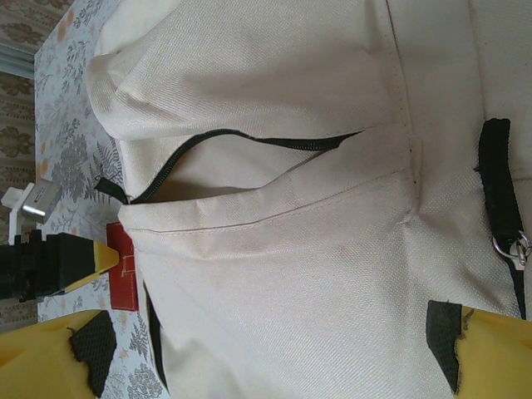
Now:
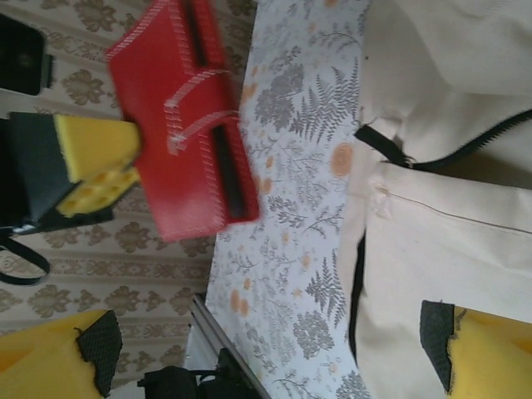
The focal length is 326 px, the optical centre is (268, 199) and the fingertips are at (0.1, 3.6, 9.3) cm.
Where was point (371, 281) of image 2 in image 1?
[160, 310]
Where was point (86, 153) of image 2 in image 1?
out of view
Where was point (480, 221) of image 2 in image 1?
[181, 230]
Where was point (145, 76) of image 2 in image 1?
out of view
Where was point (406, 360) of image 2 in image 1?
[201, 366]
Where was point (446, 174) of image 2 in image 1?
[151, 202]
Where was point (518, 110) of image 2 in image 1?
[177, 145]
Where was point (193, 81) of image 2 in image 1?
out of view
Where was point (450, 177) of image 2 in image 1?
[153, 203]
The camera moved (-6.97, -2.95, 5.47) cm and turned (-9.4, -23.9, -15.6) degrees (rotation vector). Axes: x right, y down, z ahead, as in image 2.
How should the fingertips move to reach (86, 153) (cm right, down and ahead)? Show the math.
In image 1: out of view, so can't triangulate
Estimated depth ≈ 16.0 cm
Right of the camera = (x − centre x) × depth / focal length = (86 − 268) × 16.0 / 326 = -8.9 cm
Down from the camera = (y − centre y) × depth / focal length = (153 − 199) × 16.0 / 326 = -2.3 cm
Offset = (right, down, depth) − fingertips = (-8.9, -2.3, 16.0) − (0.1, 3.6, 9.3) = (-9.0, -5.9, 6.7) cm
Would the fingertips close on that exact spot? no
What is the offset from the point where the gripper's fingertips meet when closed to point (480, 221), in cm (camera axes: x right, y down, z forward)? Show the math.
In image 1: (181, 230)
Lens distortion: small
With the camera's turn undone = (181, 230) rotated by (9.4, 23.9, 15.6) degrees = (320, 171)
Parallax in x = 320 − 480 = -160 px
Pixels from centre = 320 − 268 = 52 px
Depth = (focal length × move right − pixels from centre × move ahead) / parallax = (326 × (-6.97) − 52 × 5.47) / (-160) = (-2272.22 − 284.44) / (-160) = -2556.66 / (-160) = 16.0 cm
Right of the camera ≈ 10.6 cm
Down from the camera ≈ 1.1 cm
Offset = (right, down, depth) − fingertips = (10.6, 1.1, 16.0) − (0.1, 3.6, 9.3) = (10.5, -2.5, 6.7) cm
Would the fingertips close on that exact spot? no
